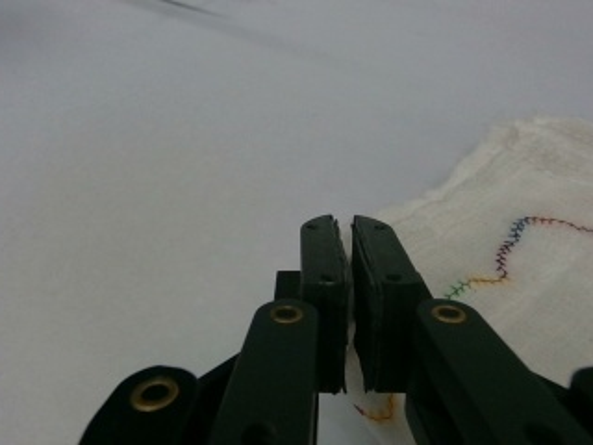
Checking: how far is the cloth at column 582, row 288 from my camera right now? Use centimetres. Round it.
I'd say 11 centimetres.
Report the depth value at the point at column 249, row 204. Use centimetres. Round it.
18 centimetres.
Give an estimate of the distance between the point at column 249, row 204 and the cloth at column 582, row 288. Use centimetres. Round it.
Around 13 centimetres.
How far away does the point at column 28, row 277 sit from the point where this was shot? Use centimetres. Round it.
I'd say 19 centimetres.
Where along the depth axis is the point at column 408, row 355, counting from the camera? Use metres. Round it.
Close to 0.08 metres.
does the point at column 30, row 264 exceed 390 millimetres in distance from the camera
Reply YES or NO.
NO
